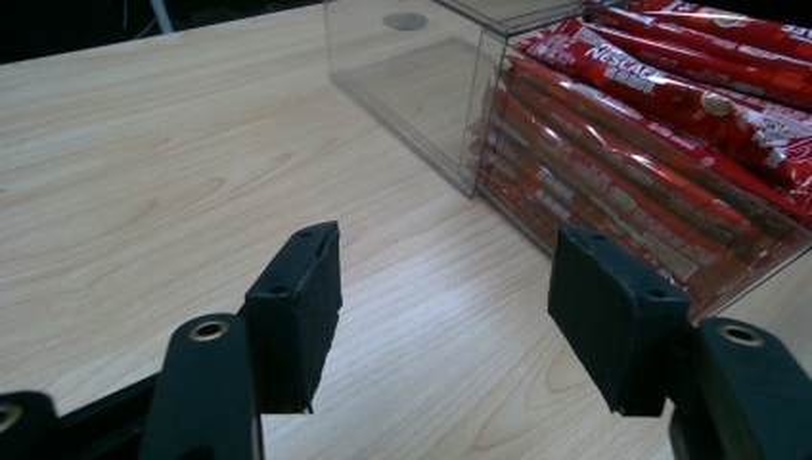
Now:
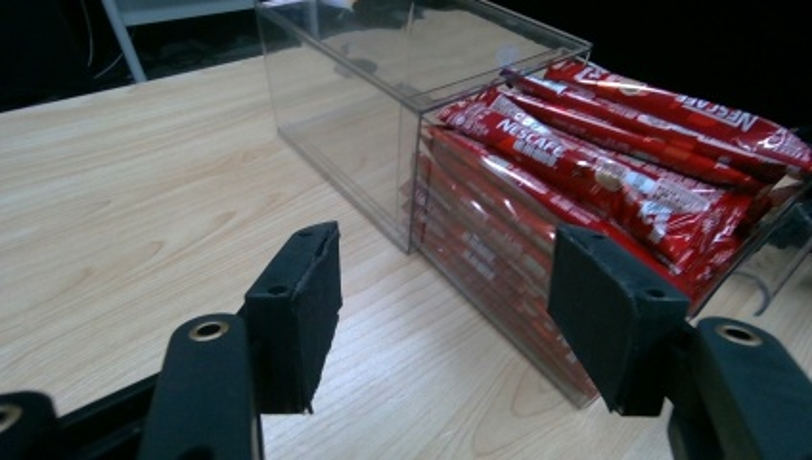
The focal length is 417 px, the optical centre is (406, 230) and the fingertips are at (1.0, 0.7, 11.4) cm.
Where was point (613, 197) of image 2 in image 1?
[719, 123]
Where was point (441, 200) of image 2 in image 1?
[517, 136]
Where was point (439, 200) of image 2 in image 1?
[514, 136]
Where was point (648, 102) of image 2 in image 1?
[748, 33]
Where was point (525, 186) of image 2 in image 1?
[619, 113]
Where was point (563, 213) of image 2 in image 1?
[664, 139]
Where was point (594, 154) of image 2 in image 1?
[691, 85]
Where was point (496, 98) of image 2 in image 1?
[579, 30]
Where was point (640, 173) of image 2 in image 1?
[742, 105]
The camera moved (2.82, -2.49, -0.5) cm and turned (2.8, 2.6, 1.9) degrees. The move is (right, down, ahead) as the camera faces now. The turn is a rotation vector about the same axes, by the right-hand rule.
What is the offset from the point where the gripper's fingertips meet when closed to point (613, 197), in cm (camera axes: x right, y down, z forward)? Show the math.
Match in image 1: (719, 123)
Lens distortion: small
Without the rotation = (719, 123) rotated by (-2.8, -2.6, -1.9) degrees = (684, 138)
Shift in x = 684 - 613 = 71 px
Pixels from centre = 684 - 406 = 278 px
Depth = (focal length * move right - pixels from centre * move ahead) / shift = (417 * 2.82 - 278 * (-0.5)) / 71 = (1175.94 - (-139)) / 71 = 1314.94 / 71 = 18.5 cm
Right of the camera = (x - centre x) * depth / focal length = (613 - 406) * 18.5 / 417 = 9.2 cm
Down from the camera = (y - centre y) * depth / focal length = (197 - 230) * 18.5 / 417 = -1.5 cm
Offset = (right, down, depth) - fingertips = (9.2, -1.5, 18.5) - (1.0, 0.7, 11.4) = (8.2, -2.2, 7.1) cm
Would closing now pinch that exact spot? no
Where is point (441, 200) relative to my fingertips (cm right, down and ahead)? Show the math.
Match in image 1: (517, 136)
Lens distortion: small
Without the rotation = (517, 136) rotated by (-2.8, -2.6, -1.9) degrees = (493, 155)
Shift in x = 493 - 441 = 52 px
Pixels from centre = 493 - 406 = 87 px
Depth = (focal length * move right - pixels from centre * move ahead) / shift = (417 * 2.82 - 87 * (-0.5)) / 52 = (1175.94 - (-43.5)) / 52 = 1219.44 / 52 = 23.5 cm
Right of the camera = (x - centre x) * depth / focal length = (441 - 406) * 23.5 / 417 = 2.0 cm
Down from the camera = (y - centre y) * depth / focal length = (200 - 230) * 23.5 / 417 = -1.7 cm
Offset = (right, down, depth) - fingertips = (2.0, -1.7, 23.5) - (1.0, 0.7, 11.4) = (1.0, -2.4, 12.1) cm
Would closing now pinch that exact spot? no
